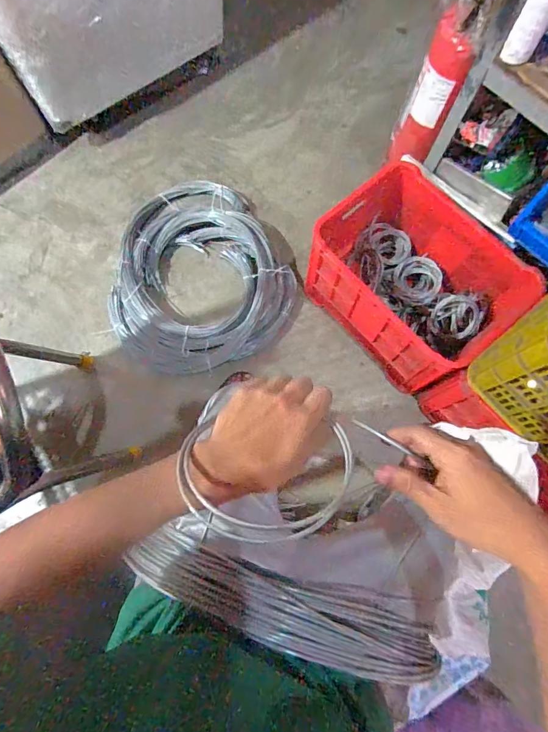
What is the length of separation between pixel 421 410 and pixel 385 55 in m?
1.597

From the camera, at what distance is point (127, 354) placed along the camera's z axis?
1258mm

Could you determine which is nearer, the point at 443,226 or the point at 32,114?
the point at 443,226

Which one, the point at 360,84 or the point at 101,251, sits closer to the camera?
the point at 101,251

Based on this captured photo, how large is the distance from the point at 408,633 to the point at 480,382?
594 mm

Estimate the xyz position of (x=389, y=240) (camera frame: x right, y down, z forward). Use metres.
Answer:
(0.380, -0.412, 1.289)

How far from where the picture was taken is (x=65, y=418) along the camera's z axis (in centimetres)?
122.0

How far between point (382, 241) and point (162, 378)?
852 mm

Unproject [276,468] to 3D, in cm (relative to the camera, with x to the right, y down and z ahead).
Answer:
(0.2, 8.9, 33.1)

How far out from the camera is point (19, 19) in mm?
1071

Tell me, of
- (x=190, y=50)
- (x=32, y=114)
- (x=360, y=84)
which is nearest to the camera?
(x=32, y=114)

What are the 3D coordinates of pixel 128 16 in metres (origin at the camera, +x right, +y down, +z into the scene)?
(-0.471, -1.120, 1.257)

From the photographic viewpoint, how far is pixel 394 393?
1.220 m

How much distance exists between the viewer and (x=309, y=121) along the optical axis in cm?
159.8

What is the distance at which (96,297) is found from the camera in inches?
54.56

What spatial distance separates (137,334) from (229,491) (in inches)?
41.15

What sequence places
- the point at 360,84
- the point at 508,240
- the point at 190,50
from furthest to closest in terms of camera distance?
the point at 360,84, the point at 190,50, the point at 508,240

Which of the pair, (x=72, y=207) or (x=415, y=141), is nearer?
(x=415, y=141)

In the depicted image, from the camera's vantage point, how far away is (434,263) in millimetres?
1239

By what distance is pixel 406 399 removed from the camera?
121.5 centimetres

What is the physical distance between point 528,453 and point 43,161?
1.800 meters

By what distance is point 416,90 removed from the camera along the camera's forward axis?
3.683 feet

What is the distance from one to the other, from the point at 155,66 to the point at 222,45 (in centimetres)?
30.9
